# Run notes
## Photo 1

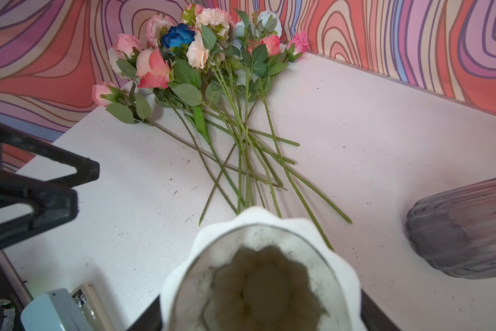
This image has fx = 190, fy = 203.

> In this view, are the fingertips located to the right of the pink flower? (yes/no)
Yes.
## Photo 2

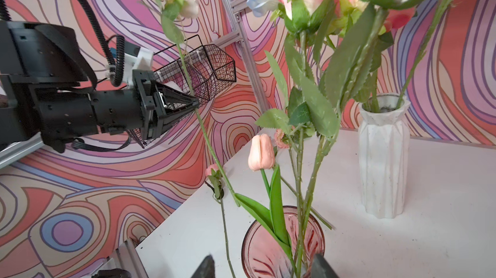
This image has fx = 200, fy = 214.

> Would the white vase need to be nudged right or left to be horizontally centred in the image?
left
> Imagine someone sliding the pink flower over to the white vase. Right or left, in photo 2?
right
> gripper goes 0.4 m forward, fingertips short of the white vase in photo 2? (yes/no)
No.
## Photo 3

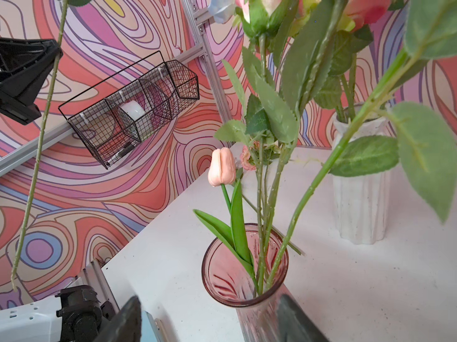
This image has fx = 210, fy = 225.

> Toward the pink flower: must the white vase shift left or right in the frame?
left
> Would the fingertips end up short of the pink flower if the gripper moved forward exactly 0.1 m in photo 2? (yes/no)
Yes.
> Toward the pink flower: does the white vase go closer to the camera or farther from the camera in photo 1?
farther
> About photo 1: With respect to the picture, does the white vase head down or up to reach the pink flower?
up
